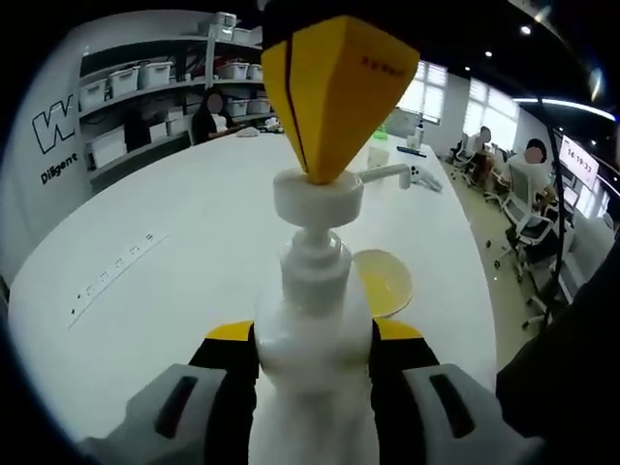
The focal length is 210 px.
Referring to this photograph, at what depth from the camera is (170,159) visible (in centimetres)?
71.5

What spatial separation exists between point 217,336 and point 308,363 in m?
0.046

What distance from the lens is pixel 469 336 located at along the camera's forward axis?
19.4cm

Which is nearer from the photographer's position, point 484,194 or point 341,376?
point 341,376

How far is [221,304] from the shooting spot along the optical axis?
22.6 cm

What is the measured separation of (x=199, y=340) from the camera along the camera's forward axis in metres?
0.181

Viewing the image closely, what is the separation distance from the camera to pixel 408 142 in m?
1.083

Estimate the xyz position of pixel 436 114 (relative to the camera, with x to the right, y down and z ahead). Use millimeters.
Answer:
(3177, -3096, 4011)

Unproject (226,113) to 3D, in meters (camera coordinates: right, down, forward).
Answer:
(-0.990, -1.327, 1.847)

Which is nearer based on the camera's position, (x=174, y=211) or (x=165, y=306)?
(x=165, y=306)

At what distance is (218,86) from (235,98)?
58.1 centimetres

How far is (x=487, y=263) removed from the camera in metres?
1.608

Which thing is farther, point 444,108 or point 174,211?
point 444,108

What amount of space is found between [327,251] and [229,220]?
33.9 cm

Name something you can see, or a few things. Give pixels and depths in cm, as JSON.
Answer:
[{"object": "white bottle", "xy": [313, 373], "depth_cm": 8.2}, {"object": "white desk", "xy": [174, 242], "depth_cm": 30.3}, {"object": "shallow yellowish cup", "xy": [385, 281], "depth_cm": 18.5}]

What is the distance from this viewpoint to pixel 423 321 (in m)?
0.222

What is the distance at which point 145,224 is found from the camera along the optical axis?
1.105 ft

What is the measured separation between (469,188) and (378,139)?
3665 millimetres
